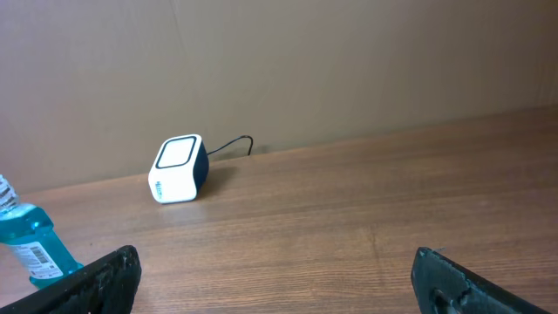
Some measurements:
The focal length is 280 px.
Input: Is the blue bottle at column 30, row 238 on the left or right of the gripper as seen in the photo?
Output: left
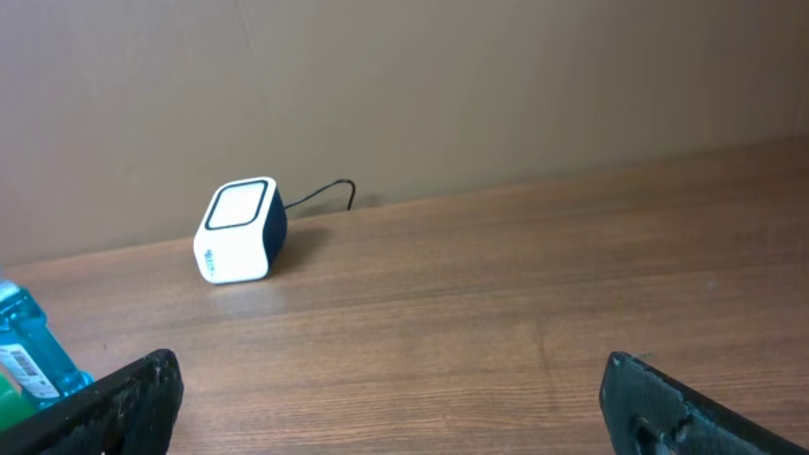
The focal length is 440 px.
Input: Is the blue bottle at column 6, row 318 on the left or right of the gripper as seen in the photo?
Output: left
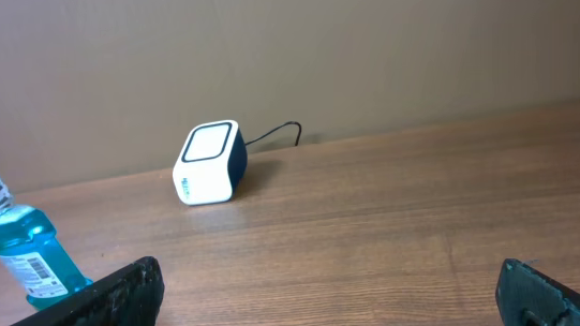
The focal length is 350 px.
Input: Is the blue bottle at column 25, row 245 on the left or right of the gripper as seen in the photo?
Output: left
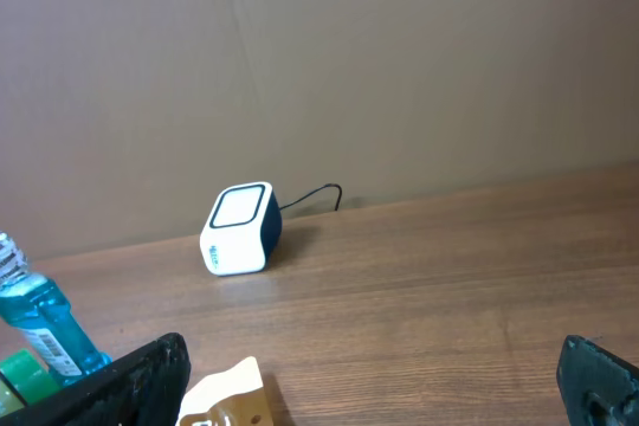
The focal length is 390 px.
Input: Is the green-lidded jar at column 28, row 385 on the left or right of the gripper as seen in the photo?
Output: left
